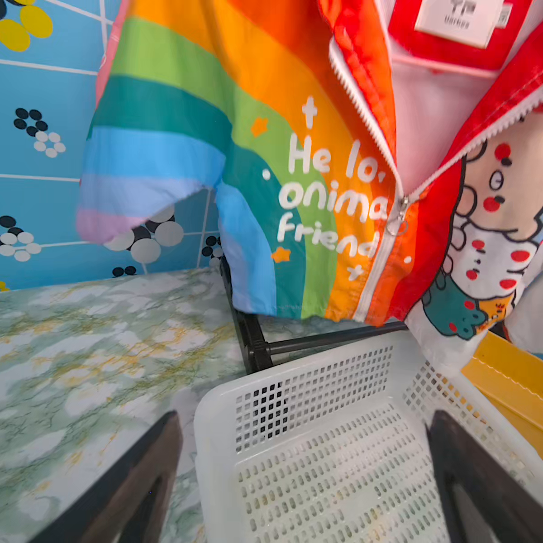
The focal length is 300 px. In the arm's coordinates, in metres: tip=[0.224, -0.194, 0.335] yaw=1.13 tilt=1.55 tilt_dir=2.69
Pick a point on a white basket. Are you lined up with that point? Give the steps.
White basket: pixel (313, 466)
Spot straight below the gripper: below the picture
Gap right in the picture ~ 0.087 m
Gap up in the picture ~ 0.166 m
Picture right, in the arm's axes = (cos(yaw), sin(yaw)) = (cos(1.13), sin(1.13)) = (0.427, 0.904)
Picture up, in the arm's axes = (-sin(yaw), cos(yaw)) = (-0.904, 0.427)
Move = gap right * picture right + gap up * picture up = 0.087 * (0.427, 0.904) + 0.166 * (-0.904, 0.427) = (-0.113, 0.150) m
Target = tip + move = (0.224, -0.194) + (-0.113, 0.150) = (0.111, -0.044) m
Distance to move = sqrt((-0.113)**2 + 0.150**2) = 0.188 m
Lined up (within 0.02 m)? 0.188 >= 0.02, so no
